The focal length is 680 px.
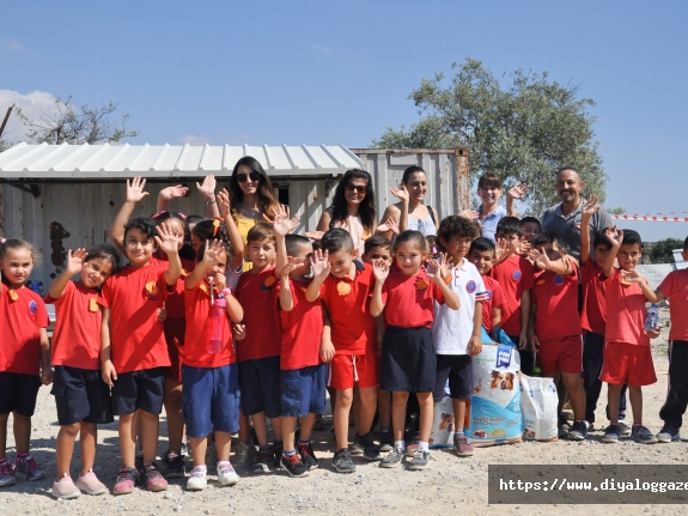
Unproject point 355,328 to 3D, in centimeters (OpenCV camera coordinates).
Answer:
(8, 45, 429)

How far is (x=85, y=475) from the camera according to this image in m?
3.90

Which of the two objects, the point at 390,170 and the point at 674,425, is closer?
the point at 674,425

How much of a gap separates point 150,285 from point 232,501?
131cm

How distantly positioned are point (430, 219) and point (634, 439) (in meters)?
2.21

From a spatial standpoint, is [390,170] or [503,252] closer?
[503,252]

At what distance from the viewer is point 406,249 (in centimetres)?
434

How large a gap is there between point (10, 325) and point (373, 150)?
5809 millimetres

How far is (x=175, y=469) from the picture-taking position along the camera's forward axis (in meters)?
4.22

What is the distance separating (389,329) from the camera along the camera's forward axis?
434 centimetres

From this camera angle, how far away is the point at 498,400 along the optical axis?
4650 mm

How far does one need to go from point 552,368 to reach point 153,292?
2868 mm

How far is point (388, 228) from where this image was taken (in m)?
5.02

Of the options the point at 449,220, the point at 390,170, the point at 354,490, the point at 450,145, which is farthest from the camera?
the point at 450,145

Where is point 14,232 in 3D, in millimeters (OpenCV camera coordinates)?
(-4175, -319, 8720)

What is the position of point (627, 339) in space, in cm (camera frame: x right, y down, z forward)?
(199, 57, 470)

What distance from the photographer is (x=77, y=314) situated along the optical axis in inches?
155

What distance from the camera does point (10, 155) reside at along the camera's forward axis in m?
8.70

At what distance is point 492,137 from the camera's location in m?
18.5

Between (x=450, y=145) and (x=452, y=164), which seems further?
(x=450, y=145)

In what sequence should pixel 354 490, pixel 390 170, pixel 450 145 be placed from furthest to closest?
pixel 450 145 > pixel 390 170 > pixel 354 490

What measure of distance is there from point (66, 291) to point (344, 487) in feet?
6.43

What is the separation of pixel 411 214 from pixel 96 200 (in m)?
5.12
